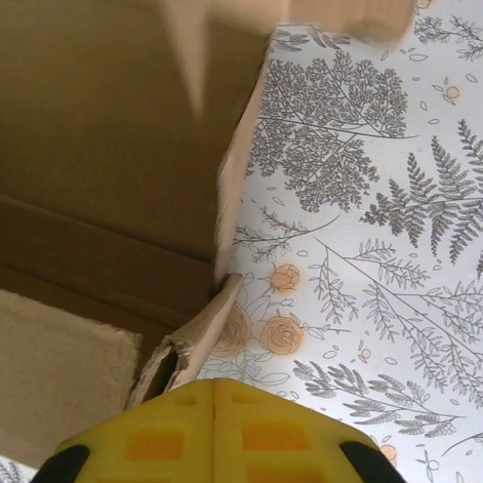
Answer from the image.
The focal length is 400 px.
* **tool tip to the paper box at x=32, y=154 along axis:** 18.6 cm
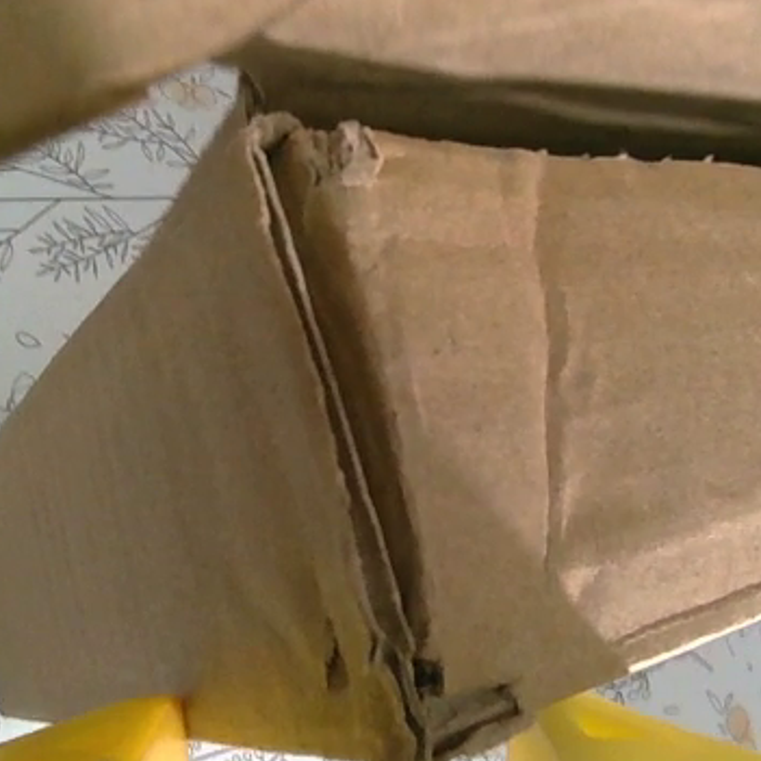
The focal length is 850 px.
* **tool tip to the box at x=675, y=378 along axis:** 0.9 cm
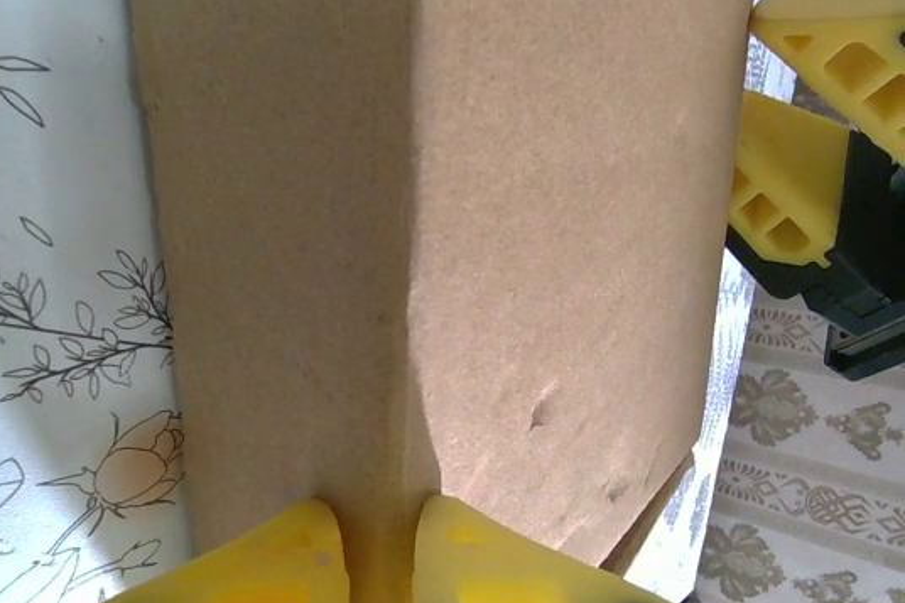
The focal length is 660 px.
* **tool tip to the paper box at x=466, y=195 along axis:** 1.1 cm
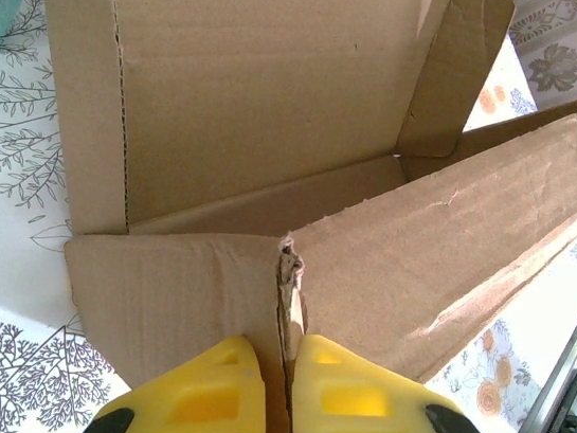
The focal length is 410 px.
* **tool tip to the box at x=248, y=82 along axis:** 15.1 cm
